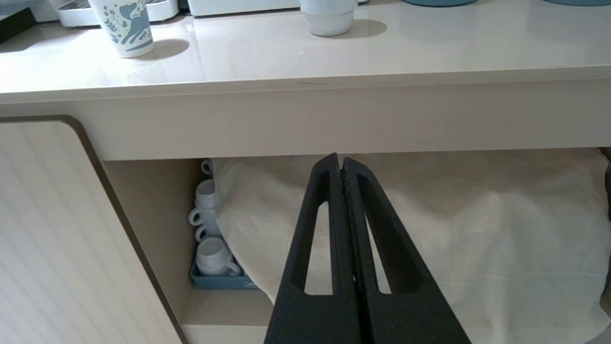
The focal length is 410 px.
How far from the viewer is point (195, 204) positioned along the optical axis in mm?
834

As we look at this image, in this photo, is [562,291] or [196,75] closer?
[196,75]

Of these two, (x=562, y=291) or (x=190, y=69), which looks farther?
(x=562, y=291)

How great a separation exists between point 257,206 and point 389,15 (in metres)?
0.389

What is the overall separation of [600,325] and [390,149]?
1.758 feet

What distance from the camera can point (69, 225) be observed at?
60.1 cm

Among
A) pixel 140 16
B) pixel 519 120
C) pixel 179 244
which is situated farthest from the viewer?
pixel 179 244

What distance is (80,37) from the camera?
63.0 centimetres

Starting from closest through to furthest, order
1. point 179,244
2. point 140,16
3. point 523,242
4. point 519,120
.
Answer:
1. point 519,120
2. point 140,16
3. point 523,242
4. point 179,244

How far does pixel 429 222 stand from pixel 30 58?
2.126 feet

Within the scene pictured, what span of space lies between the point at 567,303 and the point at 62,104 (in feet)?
2.734

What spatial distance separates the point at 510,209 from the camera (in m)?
0.679

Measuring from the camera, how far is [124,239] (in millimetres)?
609

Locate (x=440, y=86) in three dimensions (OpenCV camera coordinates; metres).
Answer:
(0.145, -0.091, 0.445)

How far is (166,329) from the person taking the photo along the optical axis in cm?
75.2

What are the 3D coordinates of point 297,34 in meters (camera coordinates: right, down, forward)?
(-0.010, -0.183, 0.558)

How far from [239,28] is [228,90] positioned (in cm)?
17.6

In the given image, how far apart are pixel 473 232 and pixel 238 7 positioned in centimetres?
52.4

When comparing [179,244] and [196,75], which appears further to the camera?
[179,244]

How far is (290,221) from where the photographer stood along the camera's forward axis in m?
0.748

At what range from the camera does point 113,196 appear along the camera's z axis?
568mm

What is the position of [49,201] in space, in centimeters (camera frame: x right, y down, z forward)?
(-35.8, 4.2, 57.5)

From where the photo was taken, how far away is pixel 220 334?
777 mm
